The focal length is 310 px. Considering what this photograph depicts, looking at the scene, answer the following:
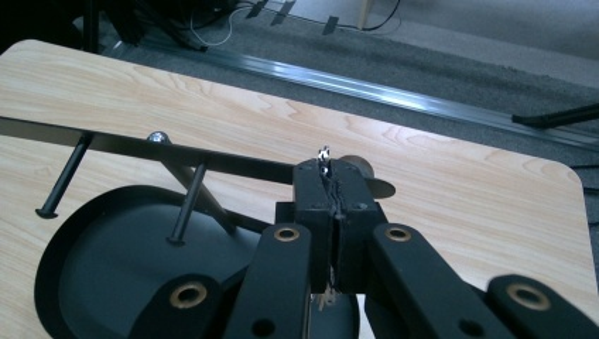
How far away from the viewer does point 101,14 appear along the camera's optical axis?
1.473 meters

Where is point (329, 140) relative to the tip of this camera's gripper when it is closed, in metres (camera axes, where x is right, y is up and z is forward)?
(0.029, 0.042, 0.269)

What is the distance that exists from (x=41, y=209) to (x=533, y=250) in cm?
39.6

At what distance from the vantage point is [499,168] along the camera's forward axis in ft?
1.162

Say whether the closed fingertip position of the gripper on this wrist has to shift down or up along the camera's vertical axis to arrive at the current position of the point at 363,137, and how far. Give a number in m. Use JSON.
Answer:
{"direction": "up", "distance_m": 0.046}

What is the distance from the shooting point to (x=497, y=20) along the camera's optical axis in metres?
1.298

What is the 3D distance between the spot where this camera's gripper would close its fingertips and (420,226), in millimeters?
246

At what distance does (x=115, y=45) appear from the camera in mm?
1455

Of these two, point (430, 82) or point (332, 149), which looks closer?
point (332, 149)

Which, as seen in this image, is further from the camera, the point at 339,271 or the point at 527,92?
the point at 527,92

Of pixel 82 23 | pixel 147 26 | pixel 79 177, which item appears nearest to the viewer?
pixel 79 177

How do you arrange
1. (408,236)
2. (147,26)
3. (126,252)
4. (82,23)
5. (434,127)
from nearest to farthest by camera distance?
1. (408,236)
2. (126,252)
3. (434,127)
4. (82,23)
5. (147,26)

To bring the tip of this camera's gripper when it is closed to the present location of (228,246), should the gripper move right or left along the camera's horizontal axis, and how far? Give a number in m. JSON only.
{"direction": "left", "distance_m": 0.081}

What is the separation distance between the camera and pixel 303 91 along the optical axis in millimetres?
1308

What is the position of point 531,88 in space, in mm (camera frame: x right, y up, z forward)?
(993, 345, 1299)

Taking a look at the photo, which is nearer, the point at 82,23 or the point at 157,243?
the point at 157,243

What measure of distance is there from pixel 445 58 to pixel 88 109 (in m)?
1.433

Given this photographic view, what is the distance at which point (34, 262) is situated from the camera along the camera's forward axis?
0.314m

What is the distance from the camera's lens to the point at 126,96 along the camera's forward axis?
16.75 inches

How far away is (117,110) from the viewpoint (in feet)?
1.356

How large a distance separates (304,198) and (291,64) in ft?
4.566

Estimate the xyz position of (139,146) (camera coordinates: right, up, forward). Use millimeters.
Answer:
(-79, 11, 151)

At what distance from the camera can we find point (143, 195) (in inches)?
12.91

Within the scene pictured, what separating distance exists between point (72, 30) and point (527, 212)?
161.5 cm

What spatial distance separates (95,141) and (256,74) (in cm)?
127.7

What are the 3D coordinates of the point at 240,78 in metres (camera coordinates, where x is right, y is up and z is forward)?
(-0.256, 0.400, 1.350)

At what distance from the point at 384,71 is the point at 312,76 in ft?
1.058
